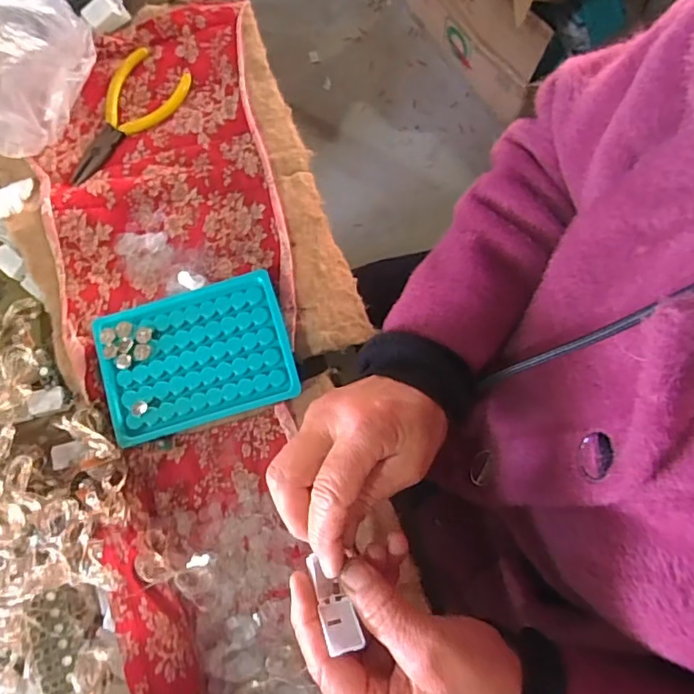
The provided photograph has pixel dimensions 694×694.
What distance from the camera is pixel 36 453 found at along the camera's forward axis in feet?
1.274

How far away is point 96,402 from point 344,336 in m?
0.187

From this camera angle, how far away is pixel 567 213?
0.358m

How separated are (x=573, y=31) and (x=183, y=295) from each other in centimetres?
108.0

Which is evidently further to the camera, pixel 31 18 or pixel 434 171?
pixel 434 171

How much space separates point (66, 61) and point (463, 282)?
0.324m

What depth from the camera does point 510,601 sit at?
0.433 m

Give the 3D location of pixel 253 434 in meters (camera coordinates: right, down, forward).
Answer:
(-0.069, 0.064, 0.390)

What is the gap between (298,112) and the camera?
3.925 ft

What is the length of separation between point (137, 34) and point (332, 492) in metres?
0.408

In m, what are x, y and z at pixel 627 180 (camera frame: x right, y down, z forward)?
(0.140, -0.083, 0.265)

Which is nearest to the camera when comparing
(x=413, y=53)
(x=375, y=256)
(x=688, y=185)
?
(x=688, y=185)

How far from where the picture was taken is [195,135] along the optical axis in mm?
428

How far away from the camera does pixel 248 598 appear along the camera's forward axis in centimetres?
36.9

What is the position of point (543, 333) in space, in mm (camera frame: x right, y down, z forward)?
(124, -9, 334)

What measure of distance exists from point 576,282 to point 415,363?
106 mm

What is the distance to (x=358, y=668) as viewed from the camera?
28.2cm

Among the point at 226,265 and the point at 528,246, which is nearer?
the point at 528,246

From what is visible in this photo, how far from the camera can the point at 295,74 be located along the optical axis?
1.220 m

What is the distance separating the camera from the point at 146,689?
1.034 ft

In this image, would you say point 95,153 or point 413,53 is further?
point 413,53

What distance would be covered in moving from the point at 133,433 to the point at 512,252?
28.8 centimetres

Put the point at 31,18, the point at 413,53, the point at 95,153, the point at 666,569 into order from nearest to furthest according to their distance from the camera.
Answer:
the point at 666,569 → the point at 31,18 → the point at 95,153 → the point at 413,53
